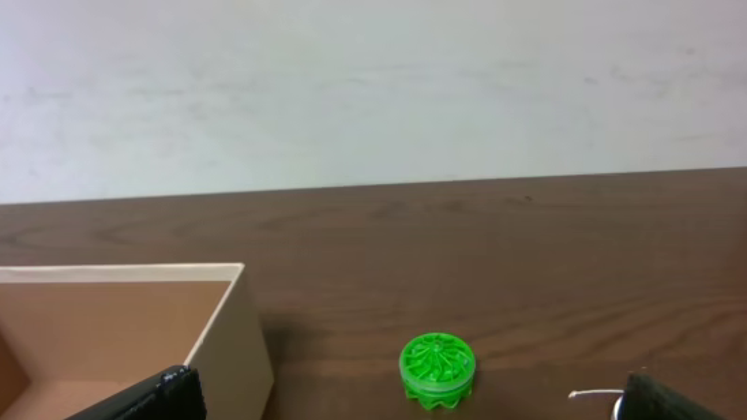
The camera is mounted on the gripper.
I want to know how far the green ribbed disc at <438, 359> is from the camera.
roughly 11.7 inches
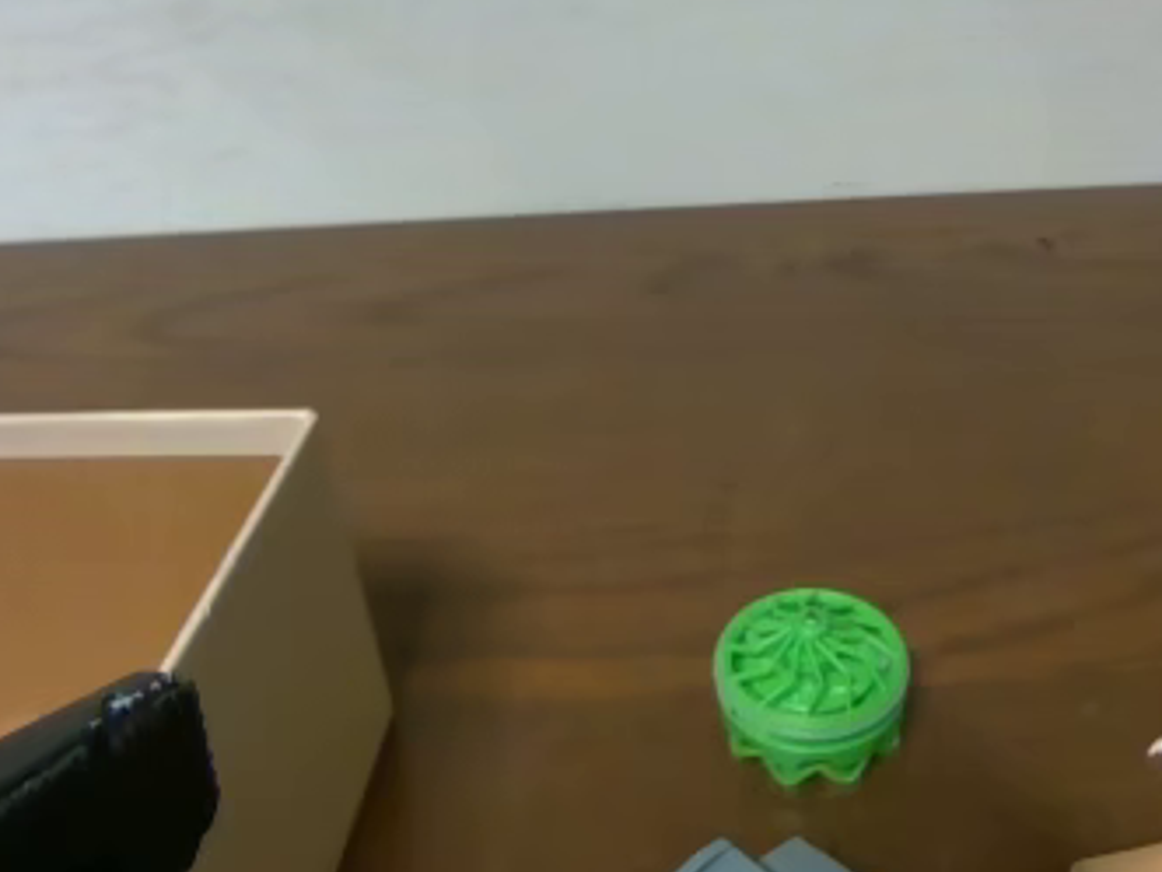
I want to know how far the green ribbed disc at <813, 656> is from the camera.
roughly 11.7 inches
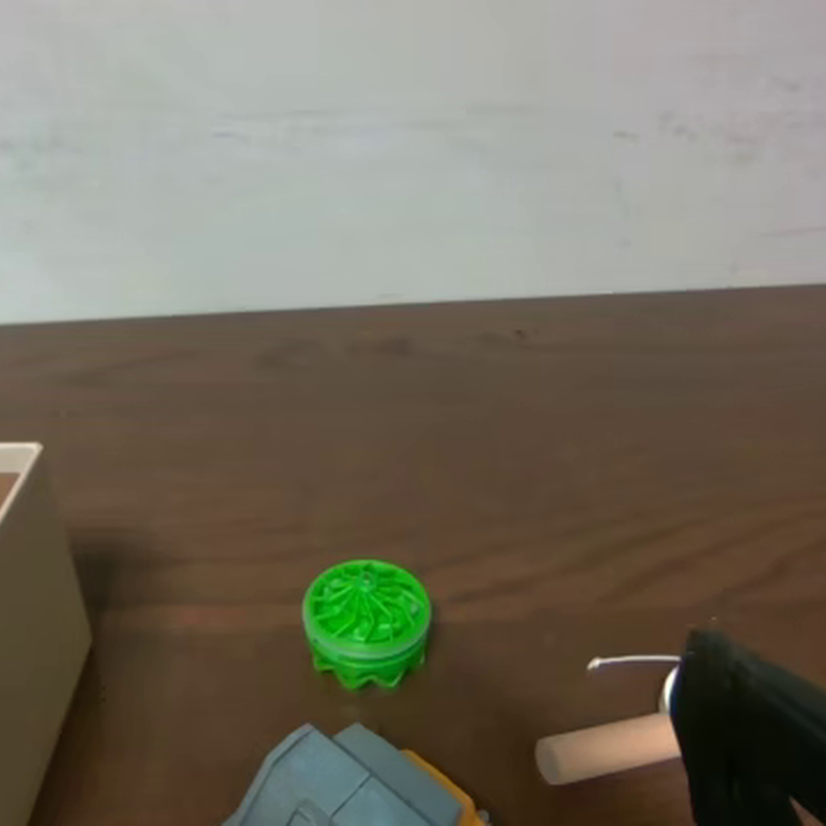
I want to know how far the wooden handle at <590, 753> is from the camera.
roughly 9.9 inches
